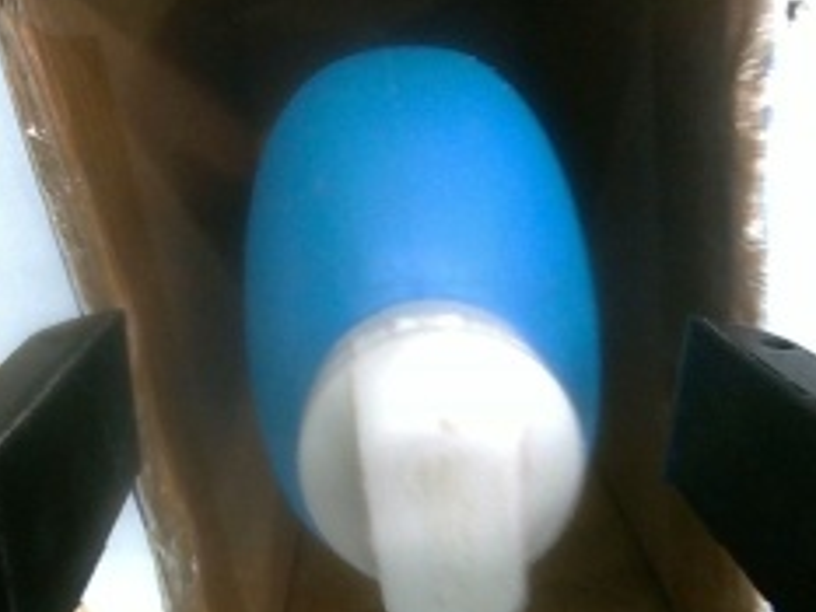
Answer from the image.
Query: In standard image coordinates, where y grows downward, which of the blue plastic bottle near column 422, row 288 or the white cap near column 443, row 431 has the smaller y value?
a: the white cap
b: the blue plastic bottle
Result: b: the blue plastic bottle
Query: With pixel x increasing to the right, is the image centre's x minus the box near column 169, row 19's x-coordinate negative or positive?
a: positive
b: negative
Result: a: positive
